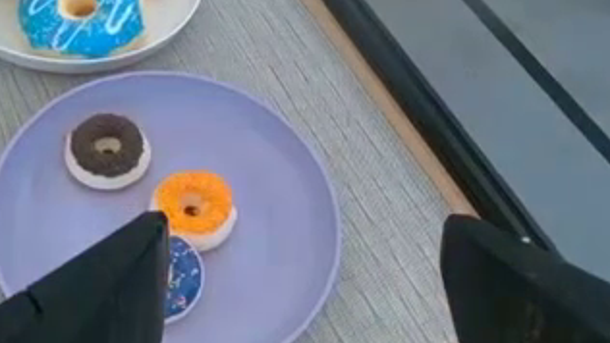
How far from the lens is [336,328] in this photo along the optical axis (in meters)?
0.368

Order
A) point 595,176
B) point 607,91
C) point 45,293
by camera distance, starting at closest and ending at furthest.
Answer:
point 45,293, point 595,176, point 607,91

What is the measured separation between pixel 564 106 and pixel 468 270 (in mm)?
2025

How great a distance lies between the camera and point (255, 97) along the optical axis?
0.449m

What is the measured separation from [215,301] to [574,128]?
179.7 centimetres

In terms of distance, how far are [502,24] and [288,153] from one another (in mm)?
1901

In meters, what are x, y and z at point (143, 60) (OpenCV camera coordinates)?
(-0.116, -0.079, 0.437)

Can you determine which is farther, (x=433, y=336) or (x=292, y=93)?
(x=292, y=93)

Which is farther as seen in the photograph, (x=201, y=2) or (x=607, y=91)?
(x=607, y=91)

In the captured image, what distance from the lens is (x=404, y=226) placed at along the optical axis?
16.67 inches

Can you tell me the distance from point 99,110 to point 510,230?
10.83 inches

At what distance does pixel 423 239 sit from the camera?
421 millimetres

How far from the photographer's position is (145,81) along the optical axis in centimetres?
39.9

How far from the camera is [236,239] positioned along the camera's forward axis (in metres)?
0.376

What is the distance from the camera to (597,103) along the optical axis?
6.622 ft

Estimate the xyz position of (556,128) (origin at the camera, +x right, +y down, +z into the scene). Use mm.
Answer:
(729, -129, 1906)

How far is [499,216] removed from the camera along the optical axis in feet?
1.412

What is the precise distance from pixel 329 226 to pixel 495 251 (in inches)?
11.33

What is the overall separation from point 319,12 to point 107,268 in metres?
0.465

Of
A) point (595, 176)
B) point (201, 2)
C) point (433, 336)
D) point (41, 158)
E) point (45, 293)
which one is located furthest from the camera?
point (595, 176)

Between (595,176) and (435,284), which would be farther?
(595,176)

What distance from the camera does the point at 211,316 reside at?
345mm

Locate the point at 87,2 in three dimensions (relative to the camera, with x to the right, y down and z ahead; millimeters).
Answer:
(-146, -113, 405)
